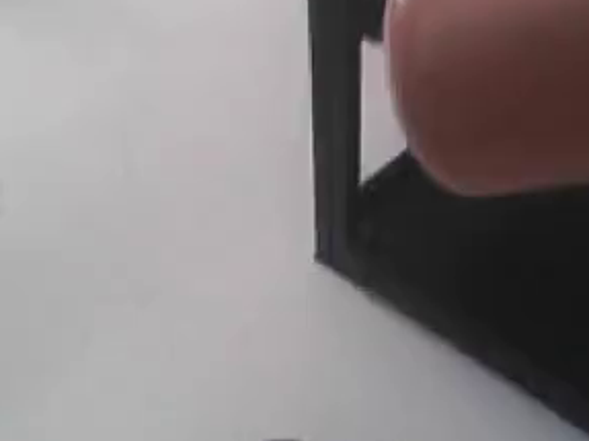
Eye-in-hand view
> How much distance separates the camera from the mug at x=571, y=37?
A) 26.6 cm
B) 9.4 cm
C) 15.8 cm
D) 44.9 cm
A)
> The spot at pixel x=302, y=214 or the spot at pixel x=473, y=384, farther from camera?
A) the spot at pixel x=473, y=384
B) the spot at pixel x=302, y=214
B)
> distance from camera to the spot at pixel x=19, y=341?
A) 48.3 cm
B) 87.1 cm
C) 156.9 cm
A)
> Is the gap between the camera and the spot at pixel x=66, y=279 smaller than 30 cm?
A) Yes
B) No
B)
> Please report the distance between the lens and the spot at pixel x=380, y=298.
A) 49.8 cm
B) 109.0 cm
A)
